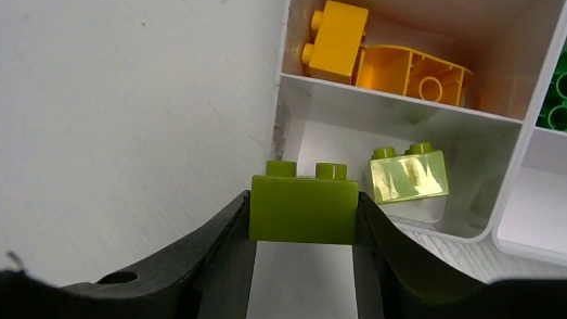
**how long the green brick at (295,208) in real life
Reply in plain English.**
I'd guess 31mm.

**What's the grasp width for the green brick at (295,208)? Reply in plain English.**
Something like 19mm.

